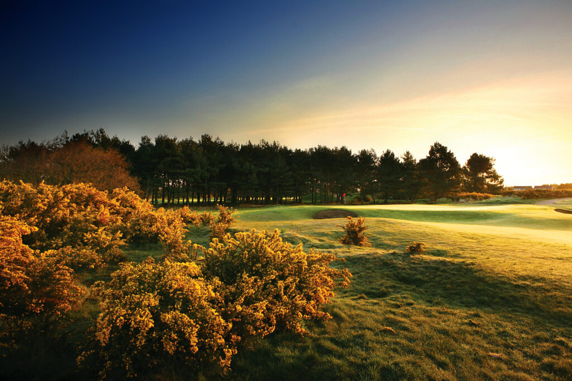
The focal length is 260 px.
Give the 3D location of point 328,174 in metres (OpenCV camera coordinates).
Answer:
(10.75, -3.93, 64.31)

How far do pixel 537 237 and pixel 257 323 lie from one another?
598 inches

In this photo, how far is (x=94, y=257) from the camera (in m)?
6.34

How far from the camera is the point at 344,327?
4832 mm

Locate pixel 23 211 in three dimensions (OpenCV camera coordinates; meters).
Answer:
(-7.86, 0.62, 7.65)

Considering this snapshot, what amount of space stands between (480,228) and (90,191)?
22157mm

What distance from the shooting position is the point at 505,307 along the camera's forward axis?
546cm

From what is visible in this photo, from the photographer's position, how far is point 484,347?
4.14 metres

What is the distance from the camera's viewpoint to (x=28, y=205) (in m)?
7.99

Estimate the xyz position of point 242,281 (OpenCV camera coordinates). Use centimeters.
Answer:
(-77, 162, 455)

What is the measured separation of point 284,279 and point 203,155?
51.1m

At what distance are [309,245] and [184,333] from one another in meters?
8.07

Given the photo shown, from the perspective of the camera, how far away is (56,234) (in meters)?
8.69

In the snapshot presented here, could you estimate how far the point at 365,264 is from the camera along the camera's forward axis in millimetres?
8641

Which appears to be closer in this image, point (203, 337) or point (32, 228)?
point (203, 337)

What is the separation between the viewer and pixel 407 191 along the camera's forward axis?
58.2m

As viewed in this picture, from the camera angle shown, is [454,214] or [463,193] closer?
[454,214]

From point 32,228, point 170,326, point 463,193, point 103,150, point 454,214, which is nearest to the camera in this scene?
point 170,326

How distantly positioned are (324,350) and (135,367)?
271 cm

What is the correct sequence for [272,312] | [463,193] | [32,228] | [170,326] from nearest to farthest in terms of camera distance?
1. [170,326]
2. [272,312]
3. [32,228]
4. [463,193]

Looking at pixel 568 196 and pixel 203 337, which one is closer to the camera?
pixel 203 337

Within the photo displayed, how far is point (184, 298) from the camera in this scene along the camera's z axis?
4.20m

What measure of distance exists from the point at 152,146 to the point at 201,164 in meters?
11.4
